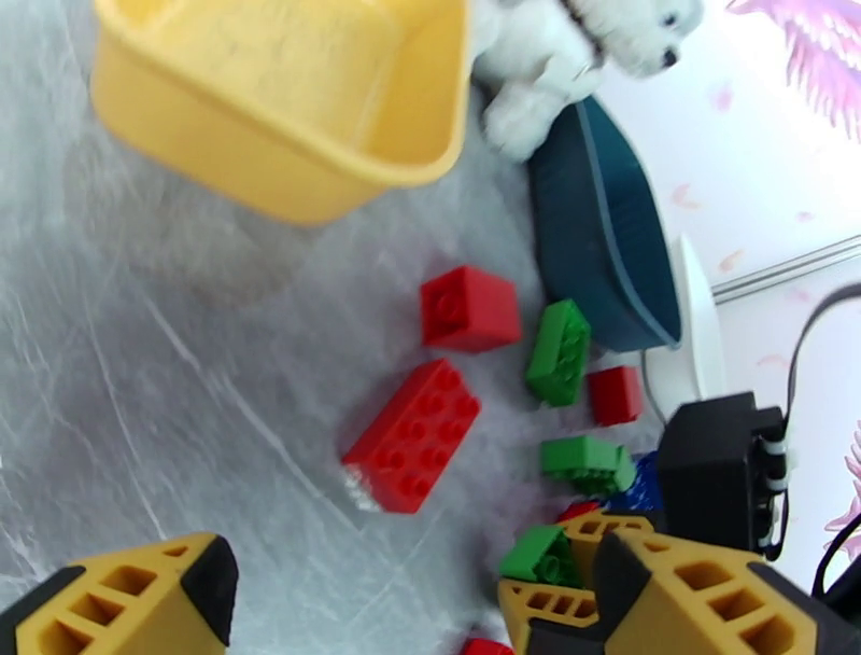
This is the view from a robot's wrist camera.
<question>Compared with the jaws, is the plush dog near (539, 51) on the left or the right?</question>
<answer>Right</answer>
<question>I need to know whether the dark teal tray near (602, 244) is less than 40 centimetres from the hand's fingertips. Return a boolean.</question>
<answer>True</answer>
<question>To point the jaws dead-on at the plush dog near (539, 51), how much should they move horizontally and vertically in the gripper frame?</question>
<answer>Right: 8.0 centimetres; up: 13.9 centimetres</answer>
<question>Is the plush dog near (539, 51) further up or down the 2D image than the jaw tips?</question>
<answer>Up</answer>
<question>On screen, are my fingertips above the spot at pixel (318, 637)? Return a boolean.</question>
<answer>True</answer>
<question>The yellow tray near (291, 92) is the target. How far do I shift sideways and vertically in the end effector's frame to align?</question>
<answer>Left: 6.6 centimetres; up: 10.3 centimetres</answer>
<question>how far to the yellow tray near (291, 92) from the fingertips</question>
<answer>21.4 centimetres</answer>
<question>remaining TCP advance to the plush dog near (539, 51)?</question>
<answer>24.8 centimetres</answer>
